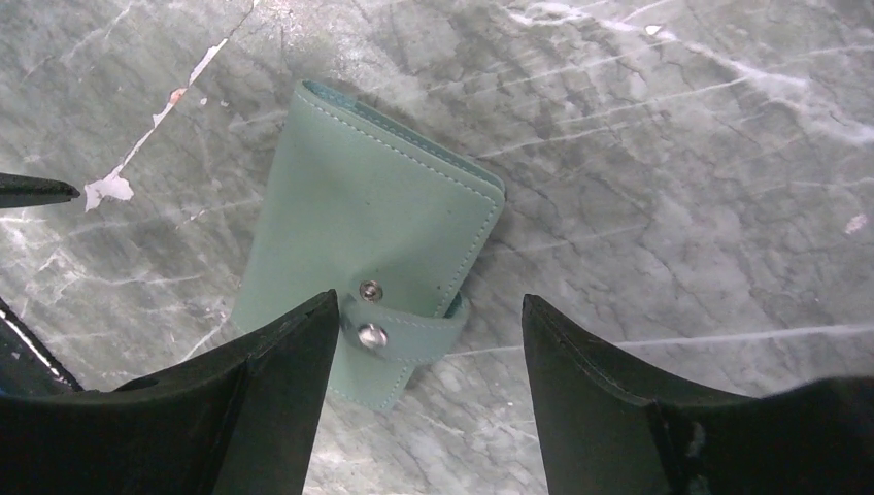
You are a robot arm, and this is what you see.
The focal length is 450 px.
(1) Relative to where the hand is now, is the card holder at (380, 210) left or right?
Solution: left
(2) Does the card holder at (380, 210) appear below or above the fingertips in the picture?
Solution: above
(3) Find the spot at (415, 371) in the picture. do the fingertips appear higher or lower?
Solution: higher
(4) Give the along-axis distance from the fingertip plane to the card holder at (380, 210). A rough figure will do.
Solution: about 2 centimetres
